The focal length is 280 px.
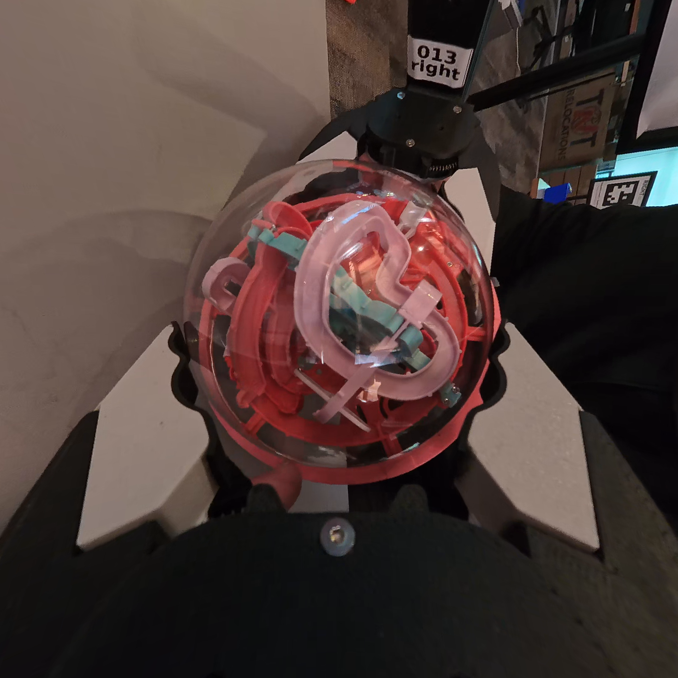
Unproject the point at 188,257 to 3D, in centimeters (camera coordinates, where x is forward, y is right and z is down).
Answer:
(18.8, -9.9, -5.4)

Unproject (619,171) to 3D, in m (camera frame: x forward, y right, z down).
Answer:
(4.049, 3.989, -2.380)

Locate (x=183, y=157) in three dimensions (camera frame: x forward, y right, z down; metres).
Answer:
(0.177, -0.097, -0.113)

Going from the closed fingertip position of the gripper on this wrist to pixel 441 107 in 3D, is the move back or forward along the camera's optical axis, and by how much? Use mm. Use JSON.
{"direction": "forward", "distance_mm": 41}

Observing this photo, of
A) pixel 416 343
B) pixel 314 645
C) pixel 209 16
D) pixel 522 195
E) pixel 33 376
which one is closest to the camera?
pixel 314 645

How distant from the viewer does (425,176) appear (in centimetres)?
19.7

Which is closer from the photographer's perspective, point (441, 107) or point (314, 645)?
point (314, 645)

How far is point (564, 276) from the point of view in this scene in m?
0.354

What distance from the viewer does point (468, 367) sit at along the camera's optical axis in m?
0.117

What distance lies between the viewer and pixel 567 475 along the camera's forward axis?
0.204 feet

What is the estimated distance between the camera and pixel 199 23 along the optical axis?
17.2 cm

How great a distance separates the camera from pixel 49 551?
51 millimetres

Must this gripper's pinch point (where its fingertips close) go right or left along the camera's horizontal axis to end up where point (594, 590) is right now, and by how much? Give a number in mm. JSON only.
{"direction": "right", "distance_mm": 41}

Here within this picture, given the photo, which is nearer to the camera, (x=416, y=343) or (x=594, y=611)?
(x=594, y=611)

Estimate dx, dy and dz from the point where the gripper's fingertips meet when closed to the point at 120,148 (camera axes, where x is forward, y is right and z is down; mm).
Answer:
(2, -118, -88)

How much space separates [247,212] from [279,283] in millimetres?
35

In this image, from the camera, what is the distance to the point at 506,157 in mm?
3008

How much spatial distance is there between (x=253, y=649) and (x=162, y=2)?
0.271 m

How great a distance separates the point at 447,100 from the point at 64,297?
26.2 cm

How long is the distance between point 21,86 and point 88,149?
0.090 feet

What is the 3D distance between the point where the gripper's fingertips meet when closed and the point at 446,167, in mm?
132

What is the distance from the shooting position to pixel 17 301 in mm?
135

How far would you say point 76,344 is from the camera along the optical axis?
15.3cm

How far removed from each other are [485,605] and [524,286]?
42.1 centimetres

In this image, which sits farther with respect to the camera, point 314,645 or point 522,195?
point 522,195

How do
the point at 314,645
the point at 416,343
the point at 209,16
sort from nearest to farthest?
the point at 314,645
the point at 416,343
the point at 209,16

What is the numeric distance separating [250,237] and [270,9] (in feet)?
0.703
